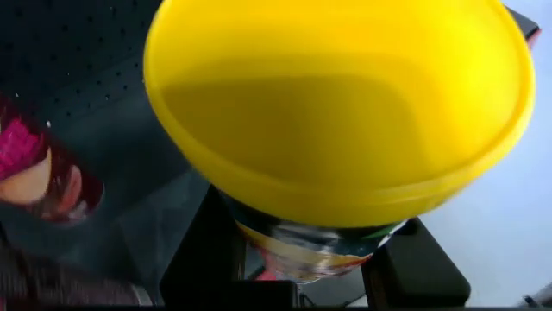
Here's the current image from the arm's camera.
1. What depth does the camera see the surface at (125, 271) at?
27.4 cm
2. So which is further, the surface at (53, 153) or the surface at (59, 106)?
The surface at (59, 106)
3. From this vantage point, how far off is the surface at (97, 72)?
34.4 cm
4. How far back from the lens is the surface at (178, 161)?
33.8 cm
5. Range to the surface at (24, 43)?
28.1 cm
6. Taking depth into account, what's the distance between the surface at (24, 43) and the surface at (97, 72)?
7.1 cm
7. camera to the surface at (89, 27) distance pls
30.8 cm
